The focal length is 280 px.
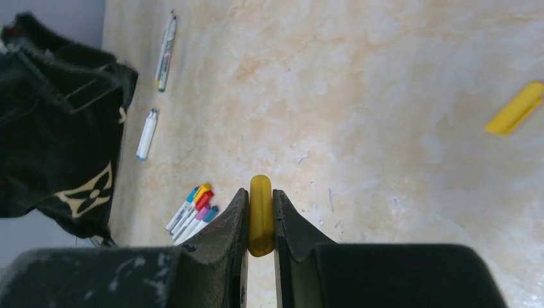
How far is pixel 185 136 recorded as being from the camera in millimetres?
470

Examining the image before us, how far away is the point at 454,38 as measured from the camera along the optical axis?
0.22 metres

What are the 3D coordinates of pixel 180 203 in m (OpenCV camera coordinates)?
(-0.160, 0.083, 0.483)

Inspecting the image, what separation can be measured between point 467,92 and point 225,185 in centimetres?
30.7

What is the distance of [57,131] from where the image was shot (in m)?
0.53

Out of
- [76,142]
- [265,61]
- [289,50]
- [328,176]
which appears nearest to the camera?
[328,176]

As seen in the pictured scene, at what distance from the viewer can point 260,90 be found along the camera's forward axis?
361 mm

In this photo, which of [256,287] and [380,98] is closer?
[380,98]

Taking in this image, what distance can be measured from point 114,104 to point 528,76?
673mm

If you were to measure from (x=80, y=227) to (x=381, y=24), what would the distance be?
0.77 metres

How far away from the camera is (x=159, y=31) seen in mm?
525

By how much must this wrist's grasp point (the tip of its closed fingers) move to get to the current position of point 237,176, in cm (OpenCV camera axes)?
(-4.5, 0.8, 24.1)

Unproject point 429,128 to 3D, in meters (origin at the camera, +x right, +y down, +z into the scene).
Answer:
(0.134, -0.023, 0.235)

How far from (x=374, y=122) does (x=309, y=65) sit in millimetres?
101

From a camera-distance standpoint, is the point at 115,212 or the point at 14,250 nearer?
the point at 115,212

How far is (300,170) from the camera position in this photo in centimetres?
32.1

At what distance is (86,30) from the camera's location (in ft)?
2.32

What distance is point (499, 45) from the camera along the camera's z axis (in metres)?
0.20

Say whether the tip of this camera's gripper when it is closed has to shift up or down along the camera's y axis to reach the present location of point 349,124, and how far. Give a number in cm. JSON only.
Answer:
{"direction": "up", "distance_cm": 5.3}

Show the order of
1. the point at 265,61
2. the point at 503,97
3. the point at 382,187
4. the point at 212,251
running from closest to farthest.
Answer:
the point at 212,251, the point at 503,97, the point at 382,187, the point at 265,61

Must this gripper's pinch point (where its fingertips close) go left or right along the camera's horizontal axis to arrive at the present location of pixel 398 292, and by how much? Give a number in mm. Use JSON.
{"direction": "right", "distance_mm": 18}

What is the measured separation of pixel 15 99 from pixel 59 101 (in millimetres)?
70

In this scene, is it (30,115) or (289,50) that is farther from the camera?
(30,115)

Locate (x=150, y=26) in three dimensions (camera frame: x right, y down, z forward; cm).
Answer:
(-24.2, -25.7, 54.6)

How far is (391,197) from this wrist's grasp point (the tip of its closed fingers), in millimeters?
158

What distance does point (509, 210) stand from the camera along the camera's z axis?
0.20m

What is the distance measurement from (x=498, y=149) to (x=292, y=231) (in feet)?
0.67
